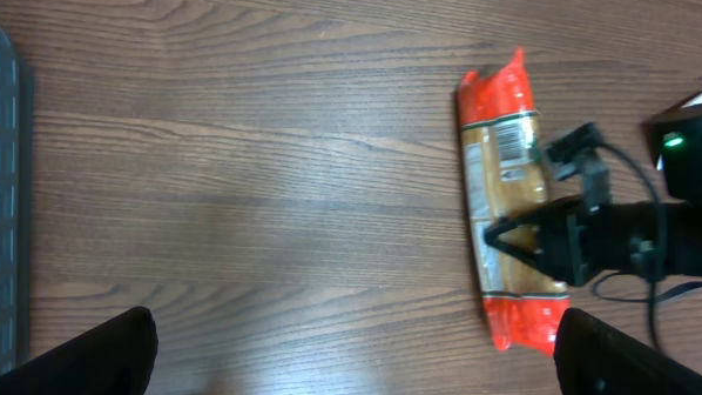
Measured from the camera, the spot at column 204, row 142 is 38.0cm away.
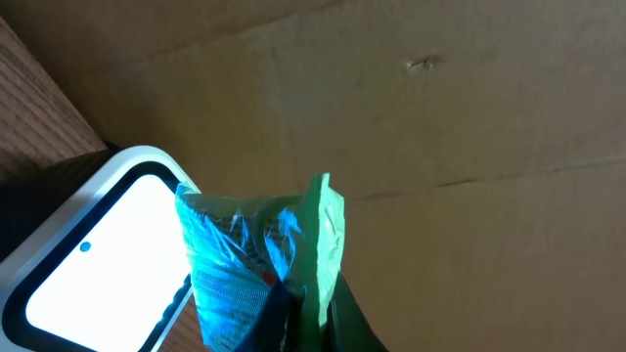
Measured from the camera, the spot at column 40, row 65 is 19.8cm away.
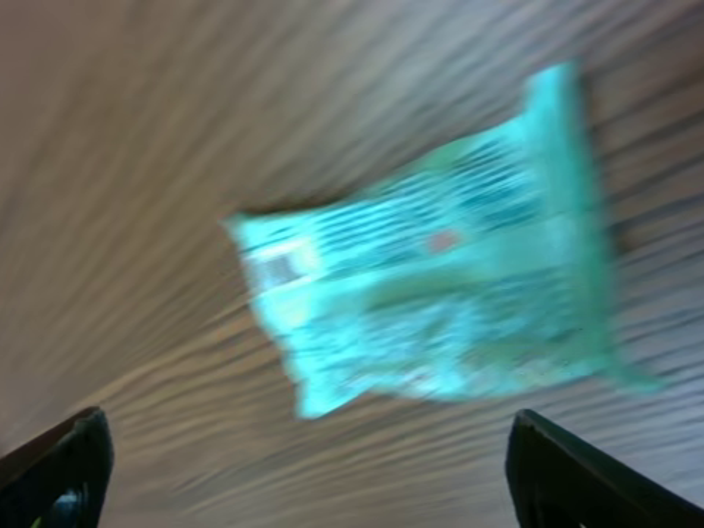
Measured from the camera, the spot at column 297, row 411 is 21.7cm away.
